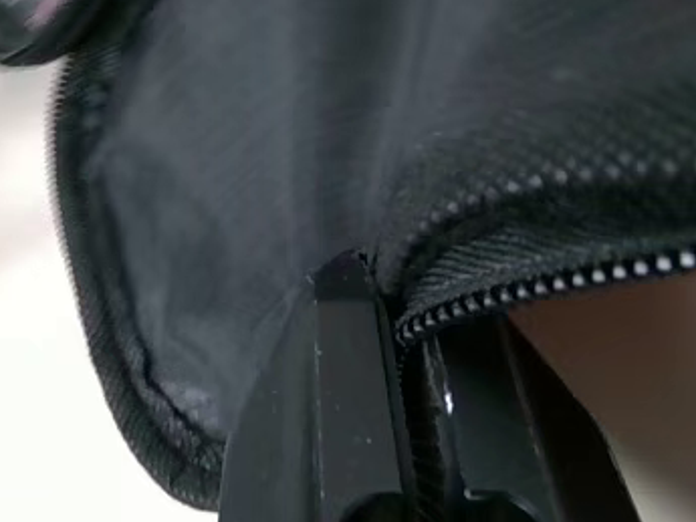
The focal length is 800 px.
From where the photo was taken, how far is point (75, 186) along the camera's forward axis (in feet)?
0.487

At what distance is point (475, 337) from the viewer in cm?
7.4

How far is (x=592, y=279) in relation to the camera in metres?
0.072

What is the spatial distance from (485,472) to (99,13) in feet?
0.419

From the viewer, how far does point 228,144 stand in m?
0.126

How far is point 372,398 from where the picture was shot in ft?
0.224

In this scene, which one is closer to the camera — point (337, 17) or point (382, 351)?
point (382, 351)

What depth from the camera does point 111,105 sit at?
6.01 inches

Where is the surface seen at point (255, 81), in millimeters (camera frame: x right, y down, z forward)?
(-14, -28, 122)

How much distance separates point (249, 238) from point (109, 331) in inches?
1.24

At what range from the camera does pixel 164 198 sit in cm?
13.5

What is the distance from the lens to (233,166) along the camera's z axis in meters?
0.125

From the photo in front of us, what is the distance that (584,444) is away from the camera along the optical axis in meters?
0.067

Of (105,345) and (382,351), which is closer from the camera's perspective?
(382,351)

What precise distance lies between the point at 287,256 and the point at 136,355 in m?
0.034

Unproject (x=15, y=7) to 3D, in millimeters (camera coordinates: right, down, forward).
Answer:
(-71, -54, 163)

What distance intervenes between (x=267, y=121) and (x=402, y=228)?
0.046 metres

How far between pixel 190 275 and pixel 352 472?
70mm

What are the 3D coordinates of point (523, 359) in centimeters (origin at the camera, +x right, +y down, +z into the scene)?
(1.6, 0.9, 7.3)

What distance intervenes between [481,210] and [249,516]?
34mm

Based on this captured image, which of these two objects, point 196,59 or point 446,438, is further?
point 196,59
